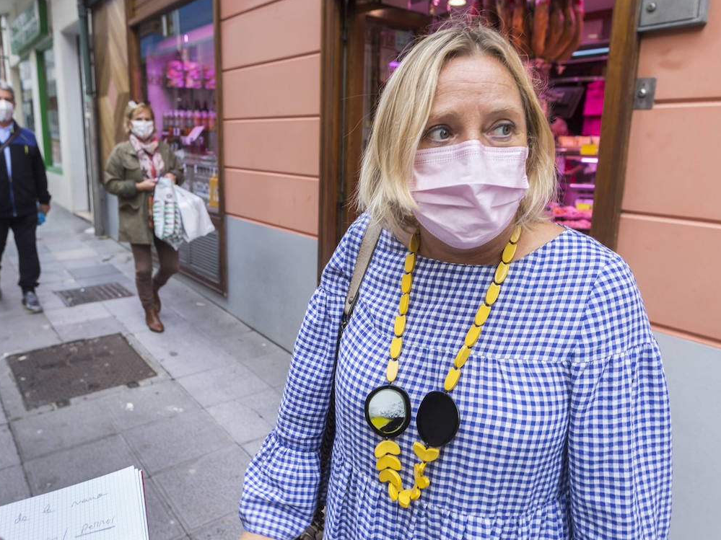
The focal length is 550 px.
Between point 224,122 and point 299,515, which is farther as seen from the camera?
point 224,122

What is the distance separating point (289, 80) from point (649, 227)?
2830mm

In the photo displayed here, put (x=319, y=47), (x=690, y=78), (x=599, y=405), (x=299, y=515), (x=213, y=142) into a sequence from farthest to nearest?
(x=213, y=142) > (x=319, y=47) > (x=690, y=78) > (x=299, y=515) > (x=599, y=405)

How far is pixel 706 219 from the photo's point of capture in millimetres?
1982

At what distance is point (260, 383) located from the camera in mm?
3804

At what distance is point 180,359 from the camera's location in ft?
13.5

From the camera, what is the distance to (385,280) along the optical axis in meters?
1.22

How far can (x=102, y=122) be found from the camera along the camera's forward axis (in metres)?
7.84

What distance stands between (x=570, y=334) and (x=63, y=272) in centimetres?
660

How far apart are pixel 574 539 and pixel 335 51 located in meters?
3.23

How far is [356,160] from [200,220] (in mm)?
1495

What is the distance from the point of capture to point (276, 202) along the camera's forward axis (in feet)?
14.2

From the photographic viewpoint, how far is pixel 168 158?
4580mm

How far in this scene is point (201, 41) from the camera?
553 cm

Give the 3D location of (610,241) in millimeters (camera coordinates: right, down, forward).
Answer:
(1015, -120, 2244)

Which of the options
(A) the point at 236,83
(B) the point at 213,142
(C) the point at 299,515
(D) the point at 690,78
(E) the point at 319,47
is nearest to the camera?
(C) the point at 299,515

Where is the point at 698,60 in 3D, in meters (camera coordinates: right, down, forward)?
(1.20, -0.75, 1.93)

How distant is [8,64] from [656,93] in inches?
622

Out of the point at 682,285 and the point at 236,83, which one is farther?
the point at 236,83

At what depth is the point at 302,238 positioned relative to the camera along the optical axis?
4.07m

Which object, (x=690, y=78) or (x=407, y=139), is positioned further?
(x=690, y=78)

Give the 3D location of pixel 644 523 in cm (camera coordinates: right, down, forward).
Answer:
(50, 45, 101)

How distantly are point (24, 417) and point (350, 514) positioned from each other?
2.81 meters
